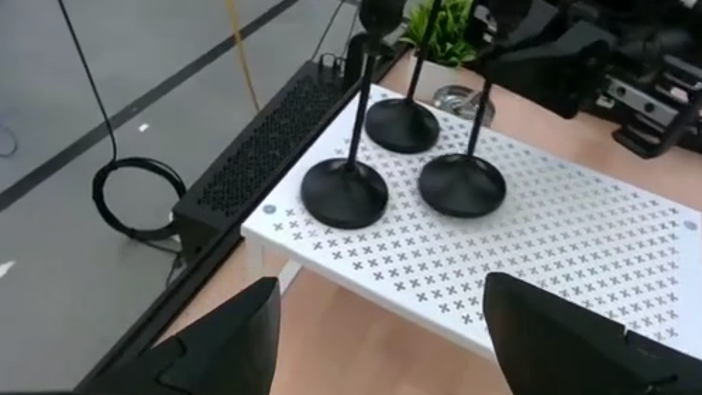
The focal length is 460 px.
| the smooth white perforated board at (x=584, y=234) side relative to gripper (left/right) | Right |
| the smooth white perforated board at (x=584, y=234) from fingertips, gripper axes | Right: 184 mm, down: 84 mm, forward: 234 mm |
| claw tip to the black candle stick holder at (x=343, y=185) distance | 232 mm |
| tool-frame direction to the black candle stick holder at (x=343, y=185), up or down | Down |
